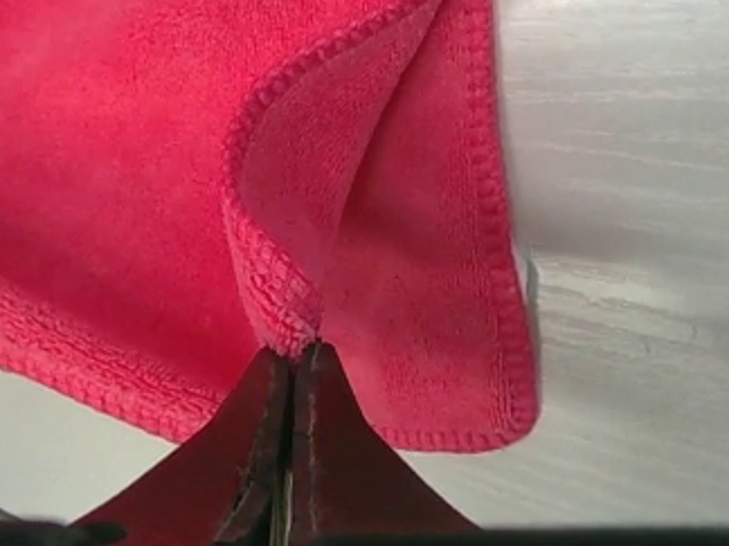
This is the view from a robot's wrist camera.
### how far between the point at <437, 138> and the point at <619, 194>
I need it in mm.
About 40 mm.

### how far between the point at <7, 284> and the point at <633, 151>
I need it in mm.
About 155 mm.

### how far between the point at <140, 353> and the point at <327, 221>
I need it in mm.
About 60 mm.

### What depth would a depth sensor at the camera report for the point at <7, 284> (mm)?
About 225 mm.

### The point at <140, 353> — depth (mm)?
About 201 mm.

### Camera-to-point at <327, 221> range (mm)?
About 173 mm.

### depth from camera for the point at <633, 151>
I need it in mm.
About 166 mm.

